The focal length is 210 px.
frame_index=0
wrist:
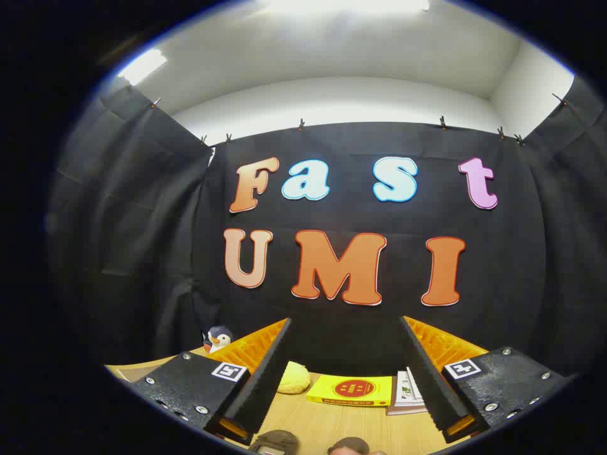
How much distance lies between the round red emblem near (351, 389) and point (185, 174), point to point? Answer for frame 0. about 1.457m
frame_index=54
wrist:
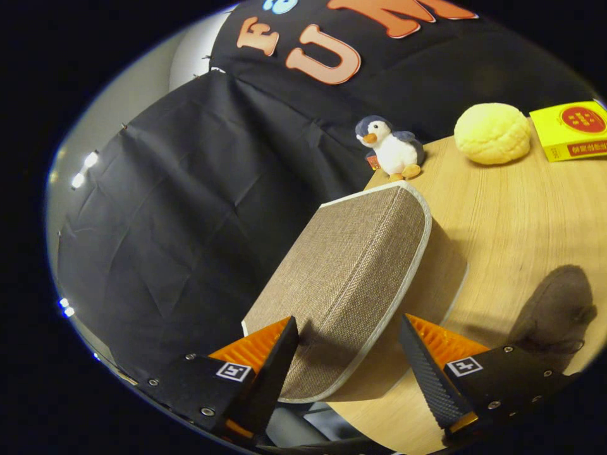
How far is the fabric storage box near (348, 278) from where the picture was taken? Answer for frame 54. about 0.141m
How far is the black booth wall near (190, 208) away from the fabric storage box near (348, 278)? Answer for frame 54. about 0.880m
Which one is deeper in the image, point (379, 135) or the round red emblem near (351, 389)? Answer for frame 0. point (379, 135)
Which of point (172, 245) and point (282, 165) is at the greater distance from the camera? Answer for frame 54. point (282, 165)
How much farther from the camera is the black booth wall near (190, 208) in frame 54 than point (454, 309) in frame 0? 0.250m
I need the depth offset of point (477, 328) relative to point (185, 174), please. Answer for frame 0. about -0.612m
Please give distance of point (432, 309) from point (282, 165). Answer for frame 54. about 0.908m
